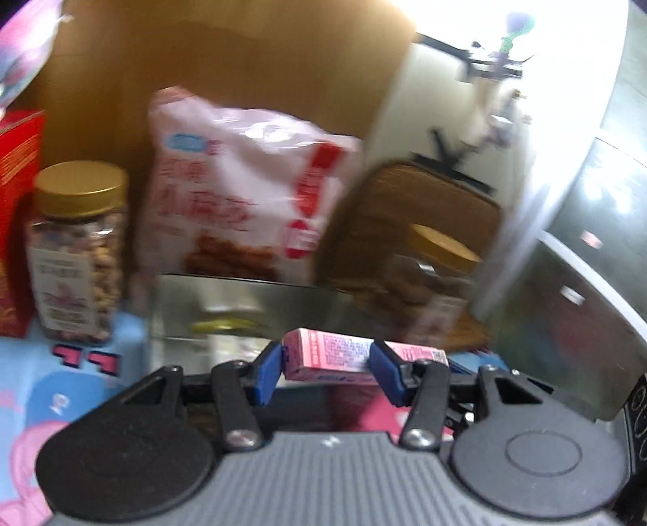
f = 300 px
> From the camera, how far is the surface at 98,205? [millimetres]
In camera coordinates, the surface at 98,205 has a depth of 174 mm.
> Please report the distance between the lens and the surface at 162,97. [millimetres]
The camera is separated from the surface at 162,97 by 212 mm.
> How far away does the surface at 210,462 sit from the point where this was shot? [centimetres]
The surface at 210,462 appears at a camera distance of 4.9 cm.
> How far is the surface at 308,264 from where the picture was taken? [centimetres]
The distance between the lens and the surface at 308,264 is 33.8 cm.
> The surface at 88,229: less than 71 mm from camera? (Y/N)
N
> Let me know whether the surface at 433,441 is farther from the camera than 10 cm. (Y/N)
N
